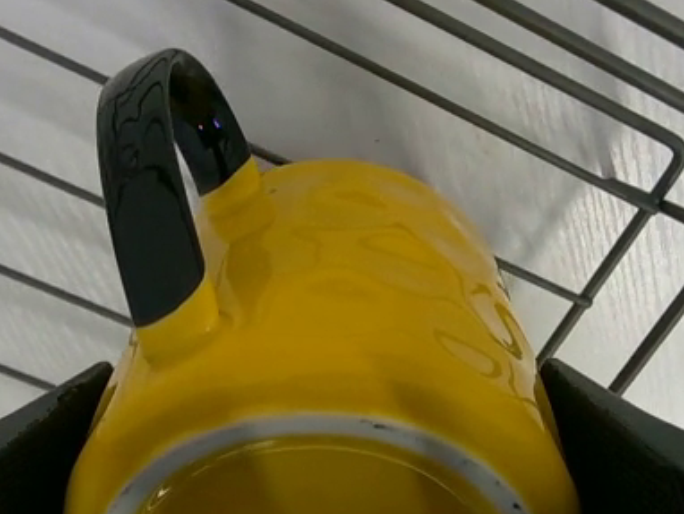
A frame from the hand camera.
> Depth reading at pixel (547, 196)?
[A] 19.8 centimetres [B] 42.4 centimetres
[A] 19.8 centimetres
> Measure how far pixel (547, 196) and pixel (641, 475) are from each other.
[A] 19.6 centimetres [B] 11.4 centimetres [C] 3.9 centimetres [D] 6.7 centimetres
[B] 11.4 centimetres
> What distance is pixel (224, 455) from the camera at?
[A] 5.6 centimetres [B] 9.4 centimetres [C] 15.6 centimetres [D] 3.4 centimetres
[B] 9.4 centimetres
